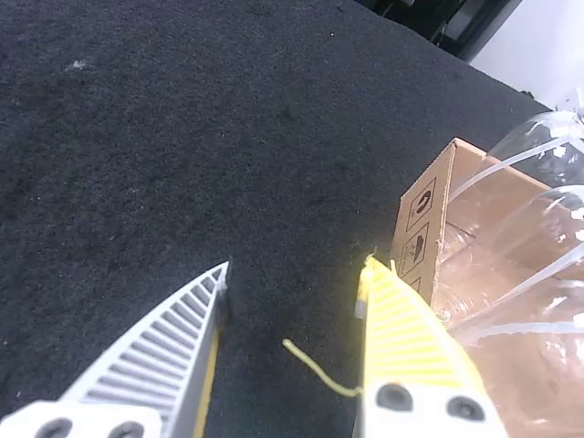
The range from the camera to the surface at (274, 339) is 7.0 in.
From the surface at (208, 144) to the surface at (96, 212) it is 2.8 in.
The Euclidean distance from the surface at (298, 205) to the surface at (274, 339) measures 2.9 in.
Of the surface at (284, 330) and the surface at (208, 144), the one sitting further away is the surface at (208, 144).
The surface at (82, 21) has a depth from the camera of 9.9 in.
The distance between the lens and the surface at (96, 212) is 7.3 in.
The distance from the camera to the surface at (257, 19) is 12.2 in.
